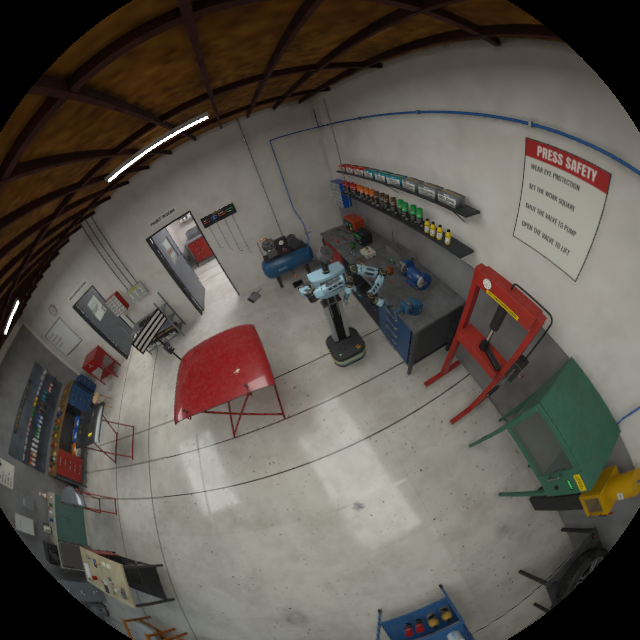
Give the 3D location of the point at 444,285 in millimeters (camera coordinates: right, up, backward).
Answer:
(1331, 369, -2117)

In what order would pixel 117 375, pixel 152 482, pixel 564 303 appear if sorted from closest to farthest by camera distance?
pixel 564 303, pixel 152 482, pixel 117 375

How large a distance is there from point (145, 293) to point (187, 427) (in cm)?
271.5

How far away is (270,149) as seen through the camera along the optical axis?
2.844m

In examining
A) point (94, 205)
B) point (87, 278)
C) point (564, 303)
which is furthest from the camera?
point (87, 278)

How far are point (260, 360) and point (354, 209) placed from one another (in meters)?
2.860

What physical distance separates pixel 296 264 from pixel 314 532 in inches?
158.70

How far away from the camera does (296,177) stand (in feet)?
10.930

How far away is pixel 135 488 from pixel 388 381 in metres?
4.434

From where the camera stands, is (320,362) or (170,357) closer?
(320,362)

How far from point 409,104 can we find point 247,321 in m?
3.905

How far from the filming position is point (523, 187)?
0.794 metres

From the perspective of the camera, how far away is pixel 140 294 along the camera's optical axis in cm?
343.4

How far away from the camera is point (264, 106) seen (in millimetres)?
2128

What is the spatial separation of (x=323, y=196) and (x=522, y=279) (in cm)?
357.3

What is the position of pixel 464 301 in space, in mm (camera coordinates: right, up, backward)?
(1450, 186, -1915)

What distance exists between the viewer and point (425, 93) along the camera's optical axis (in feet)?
3.115

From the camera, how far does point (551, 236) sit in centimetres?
76.3

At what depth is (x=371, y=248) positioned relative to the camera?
275.2 centimetres

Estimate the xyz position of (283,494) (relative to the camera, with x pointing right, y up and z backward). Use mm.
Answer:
(-401, -1917, -1911)

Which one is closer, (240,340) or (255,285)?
(240,340)

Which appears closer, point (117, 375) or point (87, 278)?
point (87, 278)

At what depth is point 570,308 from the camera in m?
0.783
